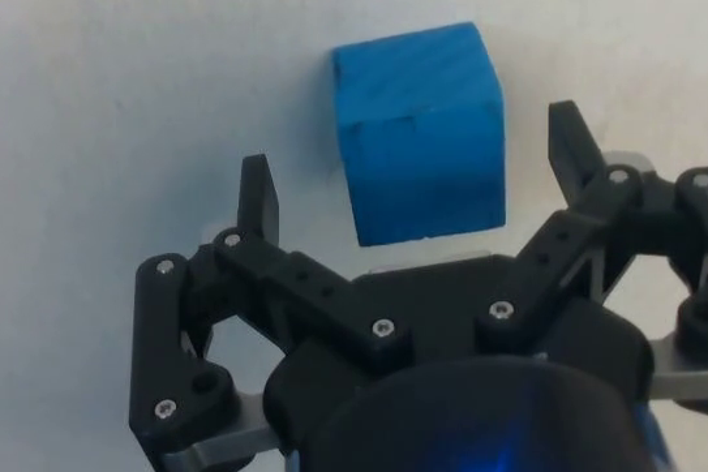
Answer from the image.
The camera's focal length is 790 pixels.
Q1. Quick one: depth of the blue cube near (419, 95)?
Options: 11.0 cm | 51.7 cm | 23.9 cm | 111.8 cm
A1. 23.9 cm

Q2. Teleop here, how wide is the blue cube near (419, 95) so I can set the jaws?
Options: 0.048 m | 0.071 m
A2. 0.048 m

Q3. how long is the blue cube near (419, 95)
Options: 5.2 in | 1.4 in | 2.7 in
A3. 2.7 in

